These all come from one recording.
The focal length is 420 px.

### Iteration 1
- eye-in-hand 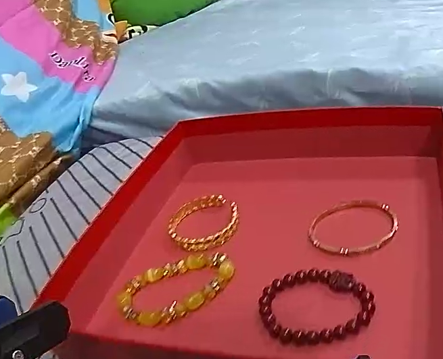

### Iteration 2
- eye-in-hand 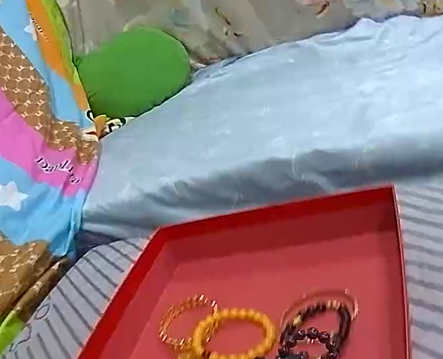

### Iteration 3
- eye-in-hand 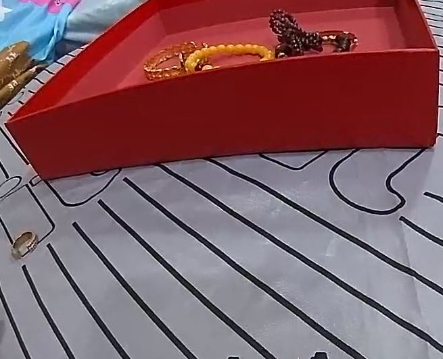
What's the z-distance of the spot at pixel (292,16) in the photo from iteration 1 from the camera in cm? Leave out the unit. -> 76
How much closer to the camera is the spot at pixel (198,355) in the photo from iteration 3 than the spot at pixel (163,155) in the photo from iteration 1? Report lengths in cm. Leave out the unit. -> 24
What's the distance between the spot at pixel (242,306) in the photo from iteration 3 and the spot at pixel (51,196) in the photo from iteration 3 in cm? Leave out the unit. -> 16
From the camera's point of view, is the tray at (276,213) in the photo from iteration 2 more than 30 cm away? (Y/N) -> Y.
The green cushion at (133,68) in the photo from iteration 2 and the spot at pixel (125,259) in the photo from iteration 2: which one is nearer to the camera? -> spot at pixel (125,259) in the photo from iteration 2
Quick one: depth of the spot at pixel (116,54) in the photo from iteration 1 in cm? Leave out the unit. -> 80
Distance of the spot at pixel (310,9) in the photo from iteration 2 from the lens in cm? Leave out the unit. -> 116
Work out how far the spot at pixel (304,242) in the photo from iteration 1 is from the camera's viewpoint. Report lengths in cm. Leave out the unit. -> 28
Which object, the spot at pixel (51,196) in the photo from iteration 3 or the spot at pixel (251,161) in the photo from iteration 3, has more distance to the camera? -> spot at pixel (51,196) in the photo from iteration 3
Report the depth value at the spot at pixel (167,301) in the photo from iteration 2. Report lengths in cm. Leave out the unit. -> 39
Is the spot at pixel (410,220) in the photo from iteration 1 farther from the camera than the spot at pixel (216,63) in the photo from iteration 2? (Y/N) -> N.
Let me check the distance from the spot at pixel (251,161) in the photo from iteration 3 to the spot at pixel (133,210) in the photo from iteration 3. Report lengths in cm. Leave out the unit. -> 6
